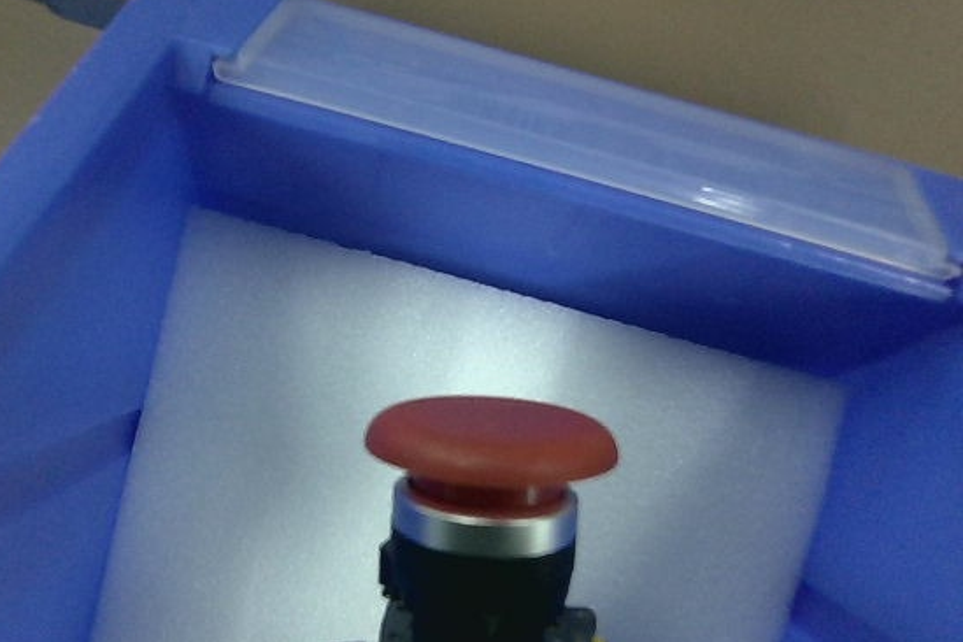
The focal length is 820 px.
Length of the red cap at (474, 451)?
It measures roughly 41 millimetres.
